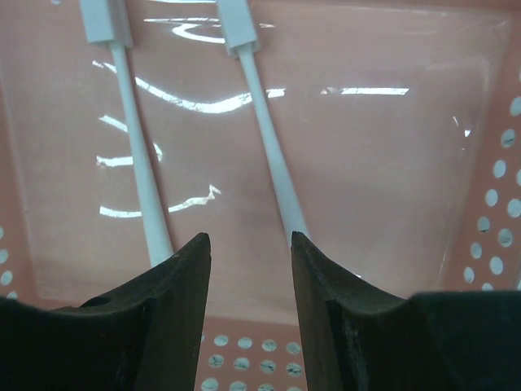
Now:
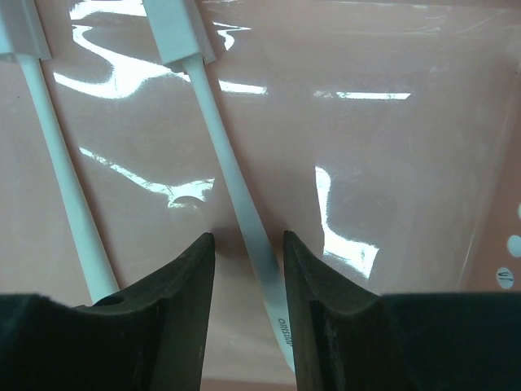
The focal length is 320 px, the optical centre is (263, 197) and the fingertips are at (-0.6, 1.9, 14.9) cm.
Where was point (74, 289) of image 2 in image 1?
[131, 258]
